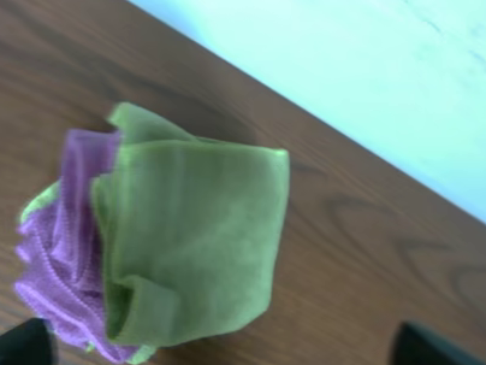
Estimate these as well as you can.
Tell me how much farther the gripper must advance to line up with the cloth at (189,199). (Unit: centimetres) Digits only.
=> 14.7
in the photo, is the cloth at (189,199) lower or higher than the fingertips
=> higher
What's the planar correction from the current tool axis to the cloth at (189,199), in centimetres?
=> left: 1.7 / down: 3.4
